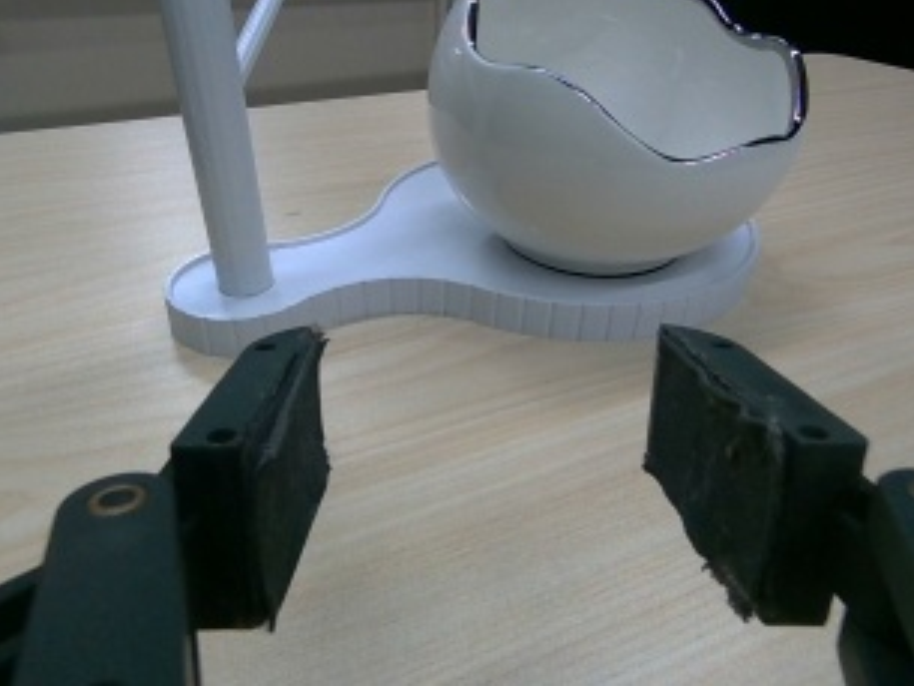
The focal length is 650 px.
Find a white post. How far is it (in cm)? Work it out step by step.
Pixel: (196, 16)
Endpoints: (188, 134), (247, 124)
Size in the image = √((247 − 188)² + (134 − 124)²) = 60 px
Actual size ≈ 1.8 cm
Distance = focal length × actual size / size in the image = 650 × 1.8 / 60 = 19.5 cm
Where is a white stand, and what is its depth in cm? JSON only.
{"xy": [412, 259], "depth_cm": 25.4}
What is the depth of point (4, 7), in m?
1.246
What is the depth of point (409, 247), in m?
0.262
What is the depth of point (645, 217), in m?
0.206
